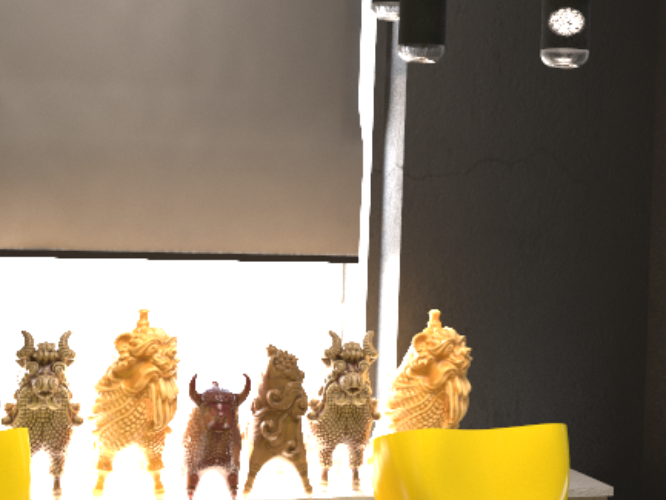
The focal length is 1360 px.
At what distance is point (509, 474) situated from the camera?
4.35 m

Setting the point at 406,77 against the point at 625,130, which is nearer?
the point at 406,77

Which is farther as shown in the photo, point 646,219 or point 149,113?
point 646,219

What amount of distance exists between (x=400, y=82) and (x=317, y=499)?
1640mm

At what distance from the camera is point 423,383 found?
4.87m

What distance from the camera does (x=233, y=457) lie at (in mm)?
4681

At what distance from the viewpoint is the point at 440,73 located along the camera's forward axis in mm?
5326

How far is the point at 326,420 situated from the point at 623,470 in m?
1.51

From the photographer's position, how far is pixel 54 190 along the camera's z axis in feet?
16.6

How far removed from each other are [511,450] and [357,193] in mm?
1467

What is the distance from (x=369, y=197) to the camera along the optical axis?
5490 mm

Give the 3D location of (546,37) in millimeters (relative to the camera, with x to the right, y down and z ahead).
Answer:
(550, -548, 3511)

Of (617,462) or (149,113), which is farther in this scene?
(617,462)

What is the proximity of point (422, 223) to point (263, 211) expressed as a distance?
0.62m

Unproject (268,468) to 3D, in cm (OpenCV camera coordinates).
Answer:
(-25, 82, 522)

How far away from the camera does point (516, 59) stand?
17.8ft

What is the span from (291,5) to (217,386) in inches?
62.8

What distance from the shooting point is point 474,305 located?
5441 millimetres

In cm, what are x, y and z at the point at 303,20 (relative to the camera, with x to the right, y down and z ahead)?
(-12, -91, 535)

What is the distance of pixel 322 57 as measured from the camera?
5387mm

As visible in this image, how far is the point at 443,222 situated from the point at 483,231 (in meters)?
0.18
